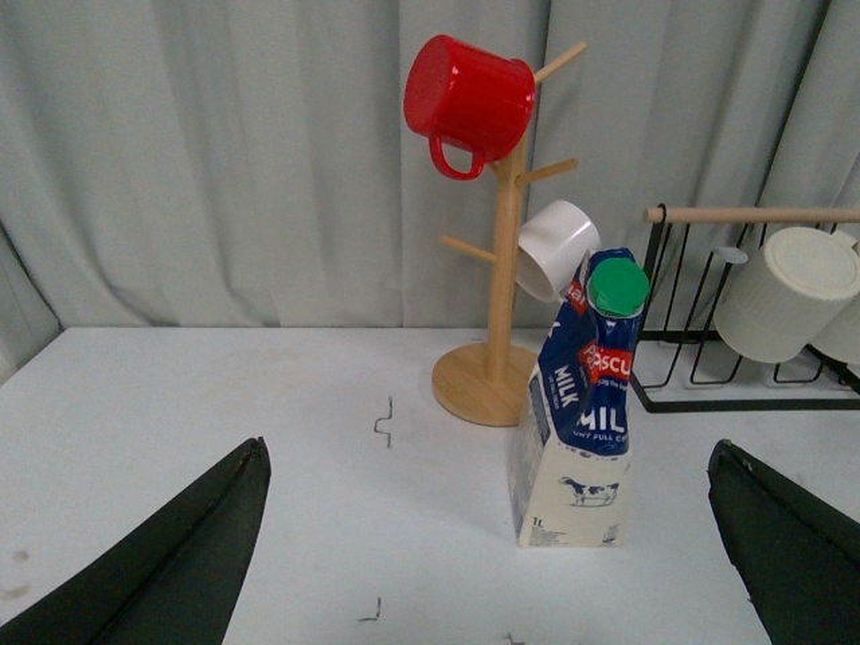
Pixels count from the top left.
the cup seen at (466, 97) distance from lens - 0.345 meters
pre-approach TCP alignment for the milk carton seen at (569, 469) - right by 0.074 meters and down by 0.161 meters
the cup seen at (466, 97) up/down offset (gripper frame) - up by 0.027 meters
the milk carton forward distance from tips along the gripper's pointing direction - 0.157 meters
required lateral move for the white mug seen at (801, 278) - right
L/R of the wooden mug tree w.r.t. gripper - right
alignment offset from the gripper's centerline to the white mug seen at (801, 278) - right by 0.279 meters and down by 0.101 meters
